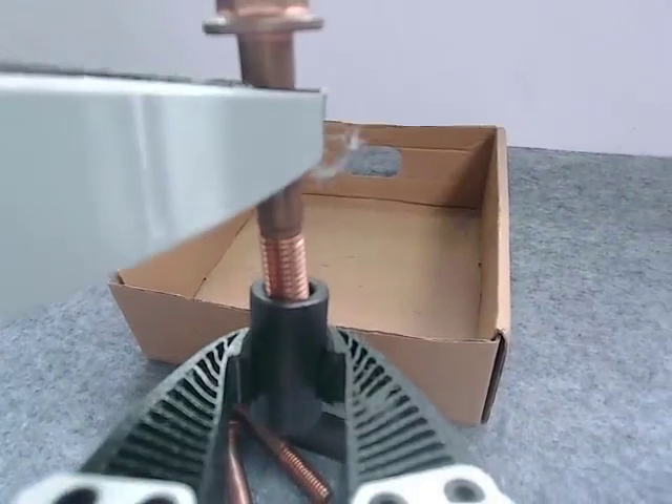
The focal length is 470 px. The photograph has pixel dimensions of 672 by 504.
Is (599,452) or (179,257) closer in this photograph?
(599,452)

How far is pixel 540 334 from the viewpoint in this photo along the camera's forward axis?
27.5 centimetres

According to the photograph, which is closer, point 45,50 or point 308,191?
point 308,191

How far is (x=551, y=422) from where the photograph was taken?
231 mm

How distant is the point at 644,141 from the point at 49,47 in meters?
0.599

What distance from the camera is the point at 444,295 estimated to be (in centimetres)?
30.1

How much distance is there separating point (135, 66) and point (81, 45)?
64mm

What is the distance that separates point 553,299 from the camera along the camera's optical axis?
0.296 m

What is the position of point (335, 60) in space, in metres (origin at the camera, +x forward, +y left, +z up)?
(0.449, 0.008, 0.181)

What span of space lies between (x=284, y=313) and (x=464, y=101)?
39.0 centimetres

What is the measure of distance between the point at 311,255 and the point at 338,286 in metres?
0.039

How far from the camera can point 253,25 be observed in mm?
82

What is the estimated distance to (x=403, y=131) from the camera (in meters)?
0.349

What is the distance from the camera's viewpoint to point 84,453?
0.233 metres

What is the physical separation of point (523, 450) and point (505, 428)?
0.49 inches

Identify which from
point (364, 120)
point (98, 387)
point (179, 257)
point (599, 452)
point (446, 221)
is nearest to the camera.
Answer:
point (599, 452)

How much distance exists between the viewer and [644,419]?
0.230 m

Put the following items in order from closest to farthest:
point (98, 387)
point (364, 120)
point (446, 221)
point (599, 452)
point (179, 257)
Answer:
point (599, 452)
point (98, 387)
point (179, 257)
point (446, 221)
point (364, 120)

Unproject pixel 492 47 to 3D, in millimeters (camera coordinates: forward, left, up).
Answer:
(406, -127, 174)

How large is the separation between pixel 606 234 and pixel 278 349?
31.5cm

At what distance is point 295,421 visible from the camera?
0.383 ft

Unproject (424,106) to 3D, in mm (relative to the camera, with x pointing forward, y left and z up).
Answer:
(453, -77, 139)

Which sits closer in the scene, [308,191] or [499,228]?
[499,228]
